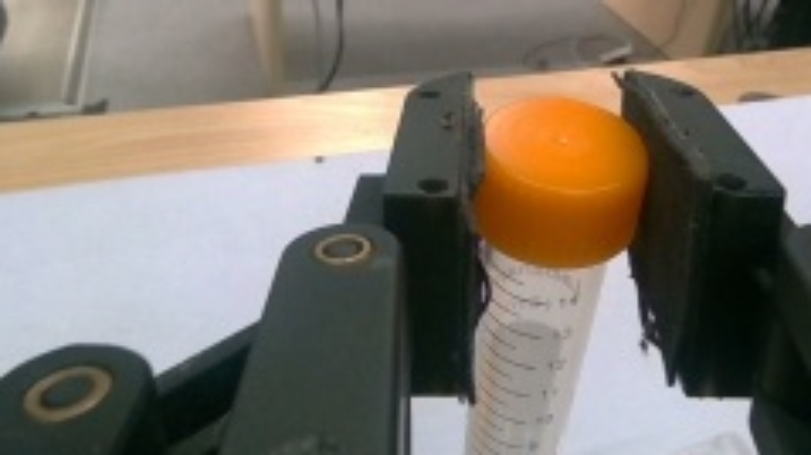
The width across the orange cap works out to nineteen millimetres.
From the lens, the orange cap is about eighty-seven millimetres away.
